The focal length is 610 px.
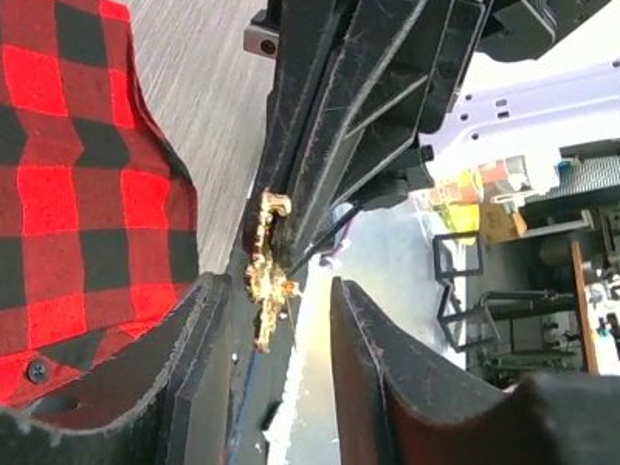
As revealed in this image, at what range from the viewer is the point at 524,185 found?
923mm

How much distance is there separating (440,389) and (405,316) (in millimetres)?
749

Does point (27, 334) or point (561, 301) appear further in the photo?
point (561, 301)

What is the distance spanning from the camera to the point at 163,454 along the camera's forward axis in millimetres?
65

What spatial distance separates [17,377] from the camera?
306mm

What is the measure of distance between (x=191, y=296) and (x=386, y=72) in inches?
3.87

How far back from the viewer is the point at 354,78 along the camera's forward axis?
15.1 cm

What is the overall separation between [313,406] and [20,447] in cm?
54.7

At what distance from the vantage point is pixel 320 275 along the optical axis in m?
0.626

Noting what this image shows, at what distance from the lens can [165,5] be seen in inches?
18.94

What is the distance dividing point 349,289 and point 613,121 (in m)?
0.396

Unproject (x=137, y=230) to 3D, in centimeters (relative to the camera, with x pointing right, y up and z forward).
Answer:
(-11.6, 0.2, 40.4)

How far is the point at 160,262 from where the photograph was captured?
16.48 inches

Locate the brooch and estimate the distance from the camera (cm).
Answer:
(265, 275), 15.4 cm

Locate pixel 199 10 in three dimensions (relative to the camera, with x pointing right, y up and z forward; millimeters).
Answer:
(-97, 195, 523)

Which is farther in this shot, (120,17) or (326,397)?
(326,397)

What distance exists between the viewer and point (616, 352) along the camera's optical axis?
319.0cm
